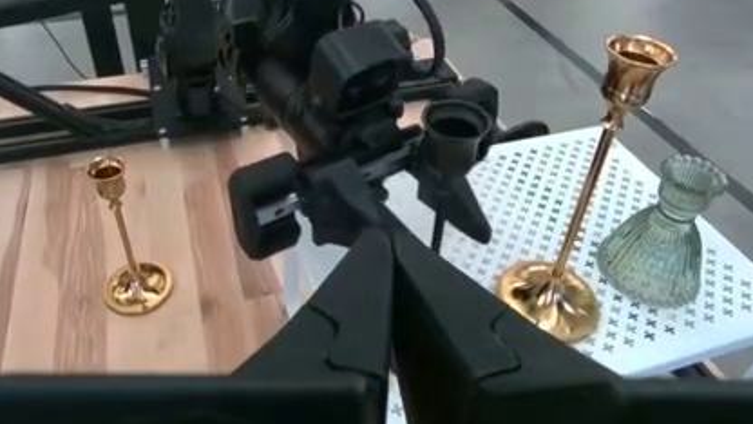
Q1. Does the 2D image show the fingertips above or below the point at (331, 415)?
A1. The fingertips appear above the point at (331, 415) in the 2D image.

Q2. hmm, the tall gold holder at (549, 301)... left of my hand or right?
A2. Right!

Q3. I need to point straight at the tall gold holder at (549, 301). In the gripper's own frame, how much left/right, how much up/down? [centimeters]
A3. You'd move 12.9 centimeters right and 16.8 centimeters down.

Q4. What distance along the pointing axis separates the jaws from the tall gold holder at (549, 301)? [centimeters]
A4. 22.8 centimeters in the pointing direction.

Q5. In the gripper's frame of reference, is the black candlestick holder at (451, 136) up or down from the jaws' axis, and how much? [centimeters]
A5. Move 6.2 centimeters down.

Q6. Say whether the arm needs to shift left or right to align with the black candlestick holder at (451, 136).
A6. Right, that's it.

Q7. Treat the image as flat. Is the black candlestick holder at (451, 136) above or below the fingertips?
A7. The black candlestick holder at (451, 136) appears above the fingertips in the image.

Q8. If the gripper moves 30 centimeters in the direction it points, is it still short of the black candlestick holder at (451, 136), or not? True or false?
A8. False

